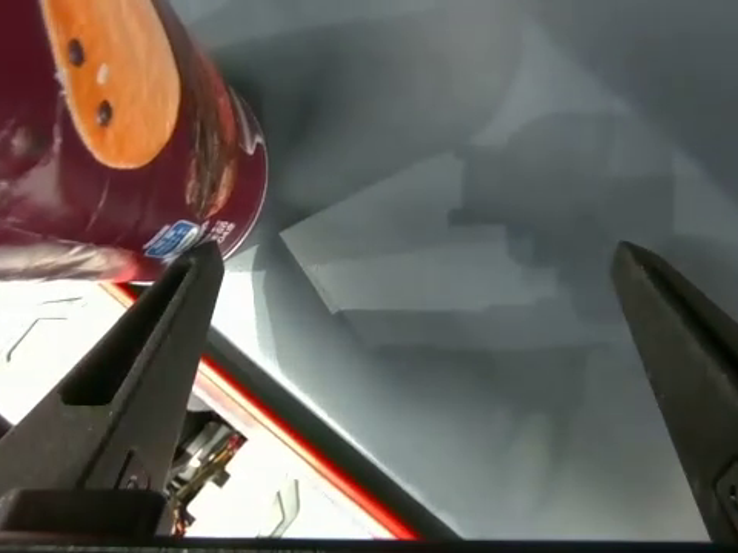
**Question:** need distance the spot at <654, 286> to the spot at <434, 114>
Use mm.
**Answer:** 87 mm

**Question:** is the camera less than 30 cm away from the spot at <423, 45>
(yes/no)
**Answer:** Yes

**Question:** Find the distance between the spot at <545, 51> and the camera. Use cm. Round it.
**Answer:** 16 cm

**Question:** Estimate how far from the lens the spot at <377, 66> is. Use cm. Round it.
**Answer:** 16 cm

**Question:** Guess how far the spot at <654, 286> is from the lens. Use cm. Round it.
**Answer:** 11 cm

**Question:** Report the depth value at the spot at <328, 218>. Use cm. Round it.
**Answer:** 16 cm

